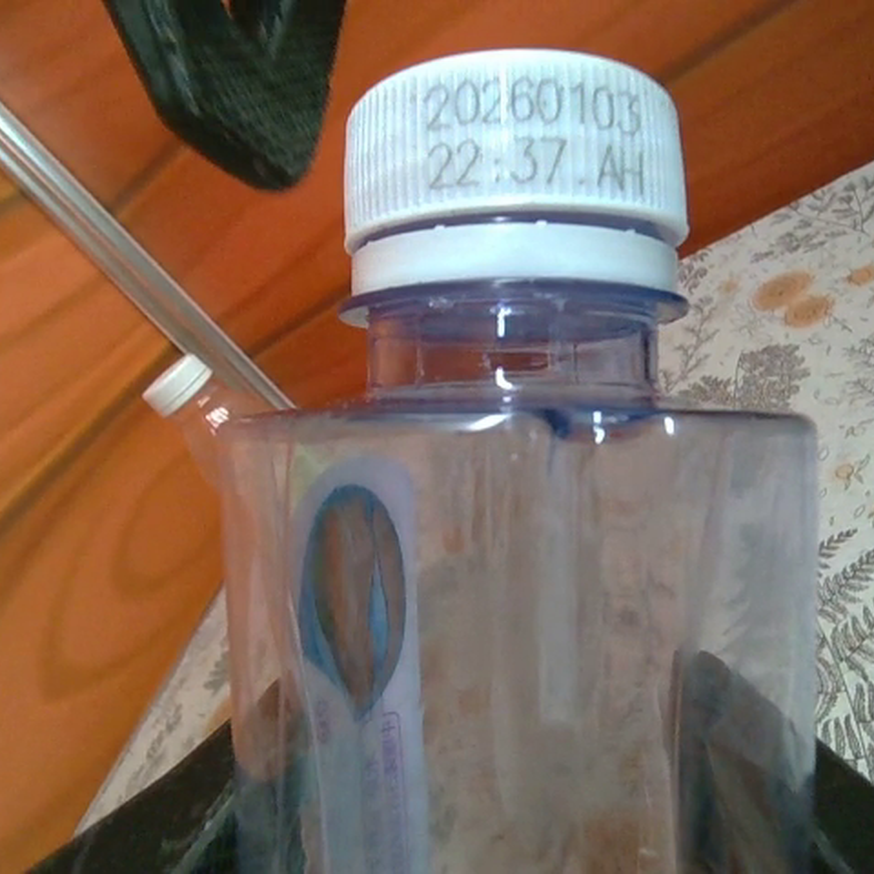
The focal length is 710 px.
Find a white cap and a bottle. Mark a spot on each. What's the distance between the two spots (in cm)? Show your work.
White cap: pixel (182, 381), depth ~ 41.8 cm
Bottle: pixel (539, 563), depth ~ 6.1 cm
Offset in the image plane ~ 19.4 cm
Depth offset = 41.8 - 6.1 = 35.7 cm
Total distance = sqrt(offset in the image plane**2 + depth offset**2) = sqrt(19.4**2 + 35.7**2) = 40.6 cm
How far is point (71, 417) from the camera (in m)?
0.672
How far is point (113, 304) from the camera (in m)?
0.747
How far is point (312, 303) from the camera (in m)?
0.754
